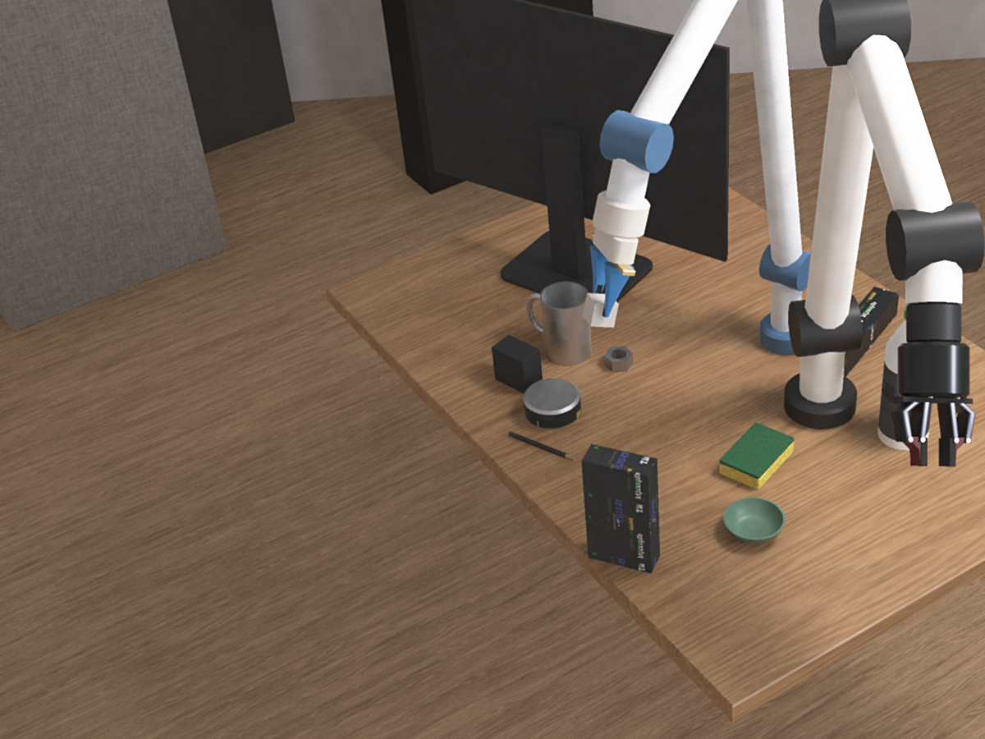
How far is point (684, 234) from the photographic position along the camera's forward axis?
2.287m

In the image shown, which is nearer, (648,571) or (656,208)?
(648,571)

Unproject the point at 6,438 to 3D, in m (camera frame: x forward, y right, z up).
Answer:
(3.709, -1.221, -0.174)

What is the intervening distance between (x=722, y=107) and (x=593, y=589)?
1.323m

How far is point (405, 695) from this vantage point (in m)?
2.947

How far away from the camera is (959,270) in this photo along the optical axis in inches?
63.53

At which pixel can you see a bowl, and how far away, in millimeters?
(754, 519), 1986 millimeters

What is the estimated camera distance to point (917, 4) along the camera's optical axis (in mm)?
4715

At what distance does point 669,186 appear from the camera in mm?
2253

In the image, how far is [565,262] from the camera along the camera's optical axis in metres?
2.449

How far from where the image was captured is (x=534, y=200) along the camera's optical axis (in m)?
2.453

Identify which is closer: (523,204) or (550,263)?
(550,263)

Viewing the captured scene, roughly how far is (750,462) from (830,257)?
0.309 meters

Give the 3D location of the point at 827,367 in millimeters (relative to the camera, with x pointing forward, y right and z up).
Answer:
(2075, 472, 3)

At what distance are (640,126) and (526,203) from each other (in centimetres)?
268.3

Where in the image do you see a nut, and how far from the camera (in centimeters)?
(618, 359), 226.1 centimeters

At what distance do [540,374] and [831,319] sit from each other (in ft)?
1.521

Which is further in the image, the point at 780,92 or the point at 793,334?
the point at 793,334

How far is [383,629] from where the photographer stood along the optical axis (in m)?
3.090
